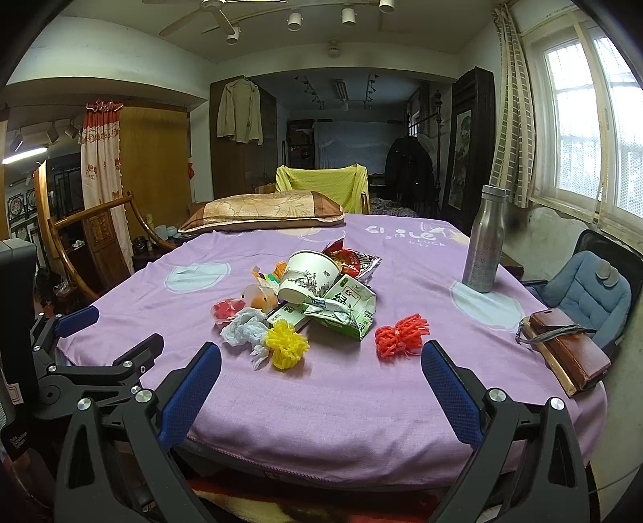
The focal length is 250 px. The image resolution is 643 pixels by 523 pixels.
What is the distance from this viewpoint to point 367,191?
1463 millimetres

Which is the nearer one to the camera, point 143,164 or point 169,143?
point 143,164

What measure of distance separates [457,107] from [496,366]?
2367mm

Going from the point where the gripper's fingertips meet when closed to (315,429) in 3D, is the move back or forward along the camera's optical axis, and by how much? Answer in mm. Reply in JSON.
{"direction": "forward", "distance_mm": 63}

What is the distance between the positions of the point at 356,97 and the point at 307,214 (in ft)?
14.036

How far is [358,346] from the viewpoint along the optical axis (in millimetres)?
310

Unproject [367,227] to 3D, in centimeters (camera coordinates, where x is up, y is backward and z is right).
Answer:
(16.4, -84.2, 15.7)

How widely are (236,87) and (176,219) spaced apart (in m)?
1.561

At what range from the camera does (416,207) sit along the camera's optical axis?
2567 mm

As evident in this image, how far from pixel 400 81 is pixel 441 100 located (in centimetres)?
135.6

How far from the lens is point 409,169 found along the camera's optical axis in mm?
2391

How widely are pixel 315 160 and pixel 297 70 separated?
9.602 feet

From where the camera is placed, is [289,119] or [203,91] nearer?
[203,91]

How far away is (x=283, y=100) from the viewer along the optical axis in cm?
367.6

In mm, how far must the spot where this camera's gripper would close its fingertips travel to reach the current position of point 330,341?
198

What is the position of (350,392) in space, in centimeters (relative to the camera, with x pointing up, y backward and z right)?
(-12.3, -23.6, 2.8)

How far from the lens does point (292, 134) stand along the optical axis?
467.5 cm

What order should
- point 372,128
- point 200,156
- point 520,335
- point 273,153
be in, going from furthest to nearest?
point 372,128 → point 273,153 → point 200,156 → point 520,335

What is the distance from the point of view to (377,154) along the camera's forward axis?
4701 mm

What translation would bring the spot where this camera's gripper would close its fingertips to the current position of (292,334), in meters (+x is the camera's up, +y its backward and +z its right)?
(-0.030, -0.140, -0.035)

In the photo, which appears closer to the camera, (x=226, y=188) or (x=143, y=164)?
(x=143, y=164)

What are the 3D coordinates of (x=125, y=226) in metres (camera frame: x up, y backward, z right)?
(0.395, -1.534, -1.622)

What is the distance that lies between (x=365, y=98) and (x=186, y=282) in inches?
188.29

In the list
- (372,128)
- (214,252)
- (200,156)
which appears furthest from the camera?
(372,128)

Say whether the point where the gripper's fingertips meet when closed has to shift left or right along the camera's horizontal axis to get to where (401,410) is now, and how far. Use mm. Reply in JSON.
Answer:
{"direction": "right", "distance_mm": 76}

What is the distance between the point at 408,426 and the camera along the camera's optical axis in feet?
0.613

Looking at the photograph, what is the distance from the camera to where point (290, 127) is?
4616 mm
